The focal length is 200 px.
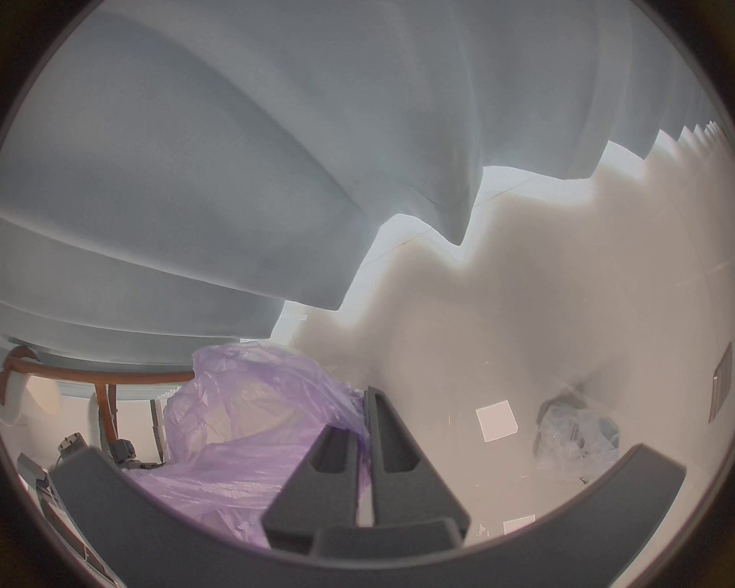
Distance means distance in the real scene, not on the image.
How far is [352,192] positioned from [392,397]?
0.30 meters

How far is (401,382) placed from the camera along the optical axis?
0.944 ft

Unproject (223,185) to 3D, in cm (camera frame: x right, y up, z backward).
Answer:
(-11.7, 9.0, -12.8)

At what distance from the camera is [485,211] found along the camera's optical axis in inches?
10.49

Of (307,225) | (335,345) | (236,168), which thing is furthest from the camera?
(335,345)

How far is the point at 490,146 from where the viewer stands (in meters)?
0.19

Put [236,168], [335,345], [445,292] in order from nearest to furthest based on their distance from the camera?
[236,168]
[445,292]
[335,345]

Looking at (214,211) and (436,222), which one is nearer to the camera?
(214,211)

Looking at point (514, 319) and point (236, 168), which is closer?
point (236, 168)

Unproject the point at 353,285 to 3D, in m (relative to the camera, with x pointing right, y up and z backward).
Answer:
(-0.025, 0.018, -0.368)

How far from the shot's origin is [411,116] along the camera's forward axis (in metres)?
0.10

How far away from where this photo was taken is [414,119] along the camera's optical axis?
10.5 cm

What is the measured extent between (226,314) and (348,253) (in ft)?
0.77

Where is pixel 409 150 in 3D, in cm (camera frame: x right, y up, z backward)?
(3.5, 11.7, -13.8)

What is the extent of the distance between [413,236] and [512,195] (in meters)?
0.18

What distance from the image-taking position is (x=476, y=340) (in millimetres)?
245

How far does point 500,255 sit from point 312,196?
0.847 feet

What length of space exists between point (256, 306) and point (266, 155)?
271 mm

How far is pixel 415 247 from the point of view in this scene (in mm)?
317

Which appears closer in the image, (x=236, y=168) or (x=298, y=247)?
(x=236, y=168)

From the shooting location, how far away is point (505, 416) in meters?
0.20

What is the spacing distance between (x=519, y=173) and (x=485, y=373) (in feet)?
1.01

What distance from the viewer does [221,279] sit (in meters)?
0.16
